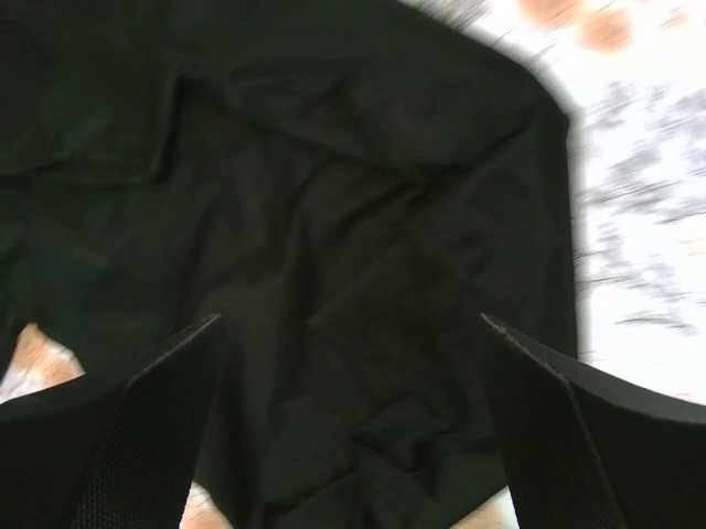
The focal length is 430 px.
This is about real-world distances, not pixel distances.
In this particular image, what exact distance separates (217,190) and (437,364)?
0.184 meters

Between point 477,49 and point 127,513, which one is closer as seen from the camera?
point 127,513

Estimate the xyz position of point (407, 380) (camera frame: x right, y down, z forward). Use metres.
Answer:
(0.034, 0.069, 0.269)

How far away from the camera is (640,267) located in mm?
255

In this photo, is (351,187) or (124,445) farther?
(351,187)

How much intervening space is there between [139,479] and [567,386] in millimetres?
90

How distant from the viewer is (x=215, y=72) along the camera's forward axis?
298 millimetres

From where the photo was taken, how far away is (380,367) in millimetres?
272

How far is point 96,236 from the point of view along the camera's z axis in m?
0.304

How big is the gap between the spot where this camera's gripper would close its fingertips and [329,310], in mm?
130

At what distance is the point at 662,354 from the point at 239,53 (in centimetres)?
32.9

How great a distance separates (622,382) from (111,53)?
36.6 centimetres

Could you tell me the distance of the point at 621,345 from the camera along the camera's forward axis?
0.254m

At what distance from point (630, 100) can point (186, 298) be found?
1.010 feet

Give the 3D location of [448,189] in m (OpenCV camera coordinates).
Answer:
(0.059, -0.050, 0.270)

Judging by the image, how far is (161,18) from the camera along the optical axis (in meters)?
0.306

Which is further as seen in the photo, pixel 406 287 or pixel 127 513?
pixel 406 287

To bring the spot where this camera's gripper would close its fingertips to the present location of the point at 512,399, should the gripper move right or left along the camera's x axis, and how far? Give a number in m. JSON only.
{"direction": "right", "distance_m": 0.043}

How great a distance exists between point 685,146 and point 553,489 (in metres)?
0.256

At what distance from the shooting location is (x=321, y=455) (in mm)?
274

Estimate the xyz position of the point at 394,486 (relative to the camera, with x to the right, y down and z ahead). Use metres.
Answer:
(0.025, 0.135, 0.267)

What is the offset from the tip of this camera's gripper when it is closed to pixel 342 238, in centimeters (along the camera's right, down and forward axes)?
(-0.6, -3.9, 13.0)

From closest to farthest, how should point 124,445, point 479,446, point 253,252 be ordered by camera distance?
point 124,445
point 479,446
point 253,252

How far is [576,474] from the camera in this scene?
8.1 cm

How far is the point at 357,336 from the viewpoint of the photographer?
0.902 feet

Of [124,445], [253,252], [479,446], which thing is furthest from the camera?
[253,252]

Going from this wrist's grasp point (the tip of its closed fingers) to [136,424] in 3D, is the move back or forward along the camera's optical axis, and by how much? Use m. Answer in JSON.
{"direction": "back", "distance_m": 0.061}
